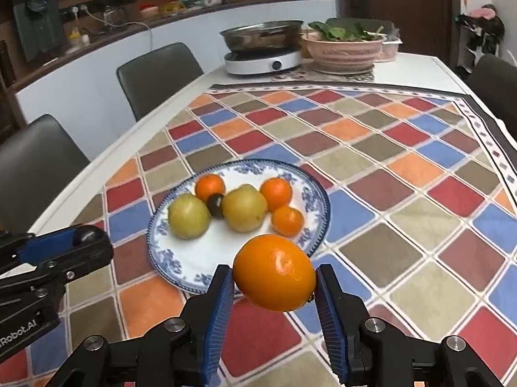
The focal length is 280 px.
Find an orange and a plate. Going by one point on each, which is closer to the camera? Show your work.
Orange: at (273, 272), depth ≈ 10.8 cm
Plate: at (187, 264), depth ≈ 27.8 cm
Comparison: 10.8 < 27.8
Answer: orange
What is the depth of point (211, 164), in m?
0.434
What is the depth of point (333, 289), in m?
0.097
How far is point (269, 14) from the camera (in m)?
1.649
